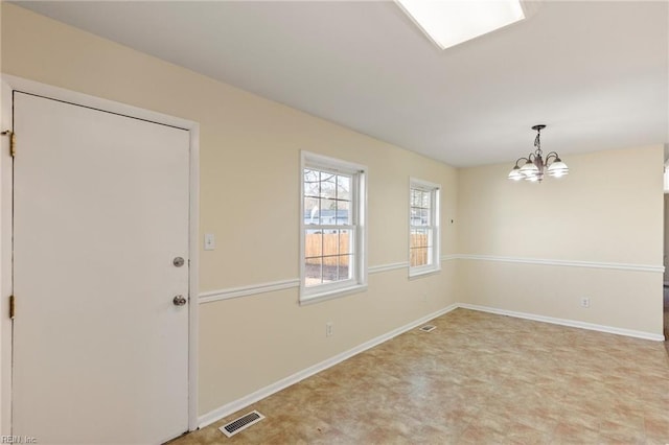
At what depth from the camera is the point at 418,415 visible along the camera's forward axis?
7.89 ft

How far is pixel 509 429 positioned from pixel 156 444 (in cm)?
234

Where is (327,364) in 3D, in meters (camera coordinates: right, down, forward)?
(-0.07, 1.41, 3.22)

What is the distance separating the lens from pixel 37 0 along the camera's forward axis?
153cm

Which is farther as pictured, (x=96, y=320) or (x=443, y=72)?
(x=443, y=72)

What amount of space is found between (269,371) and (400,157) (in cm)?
300

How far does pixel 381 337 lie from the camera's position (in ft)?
12.9

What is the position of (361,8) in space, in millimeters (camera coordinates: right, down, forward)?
(127, -1018, 1543)

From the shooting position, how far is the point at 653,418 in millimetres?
2357

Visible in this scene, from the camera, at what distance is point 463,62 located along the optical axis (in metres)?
2.04

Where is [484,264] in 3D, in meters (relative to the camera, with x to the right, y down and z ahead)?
(2.52, 0.71, 5.45)

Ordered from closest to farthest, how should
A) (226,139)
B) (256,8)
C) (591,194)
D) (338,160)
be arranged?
(256,8)
(226,139)
(338,160)
(591,194)

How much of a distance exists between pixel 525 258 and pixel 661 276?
1.49m

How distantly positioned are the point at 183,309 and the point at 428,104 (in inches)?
97.9

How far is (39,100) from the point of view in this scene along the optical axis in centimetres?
165

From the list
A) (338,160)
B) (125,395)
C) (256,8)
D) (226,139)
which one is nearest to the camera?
(256,8)

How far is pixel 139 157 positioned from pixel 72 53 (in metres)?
0.60

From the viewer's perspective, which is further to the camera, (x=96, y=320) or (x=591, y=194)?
(x=591, y=194)

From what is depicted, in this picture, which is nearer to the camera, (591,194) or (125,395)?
(125,395)

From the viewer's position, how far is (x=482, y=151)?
175 inches

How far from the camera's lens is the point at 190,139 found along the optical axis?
2.22m

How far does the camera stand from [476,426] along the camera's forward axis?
7.45 feet

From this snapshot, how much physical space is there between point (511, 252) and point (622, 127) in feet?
7.62
